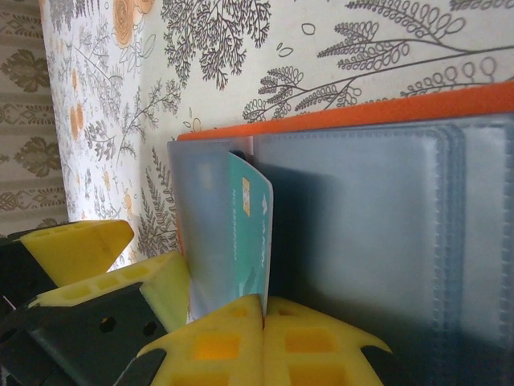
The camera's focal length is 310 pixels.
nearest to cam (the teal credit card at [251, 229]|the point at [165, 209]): The teal credit card at [251, 229]
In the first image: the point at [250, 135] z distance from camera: 11 centimeters
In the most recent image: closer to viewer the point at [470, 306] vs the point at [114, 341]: The point at [470, 306]
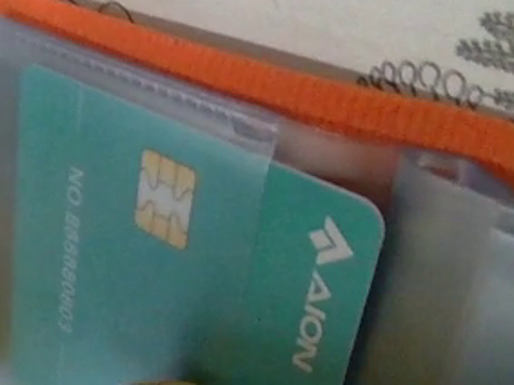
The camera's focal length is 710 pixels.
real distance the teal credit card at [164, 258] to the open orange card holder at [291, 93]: 3 centimeters
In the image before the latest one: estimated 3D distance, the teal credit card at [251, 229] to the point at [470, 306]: 6 centimeters
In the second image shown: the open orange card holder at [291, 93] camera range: 8 centimeters
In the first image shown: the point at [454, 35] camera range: 6 centimeters
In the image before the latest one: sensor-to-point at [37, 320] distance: 11 centimeters
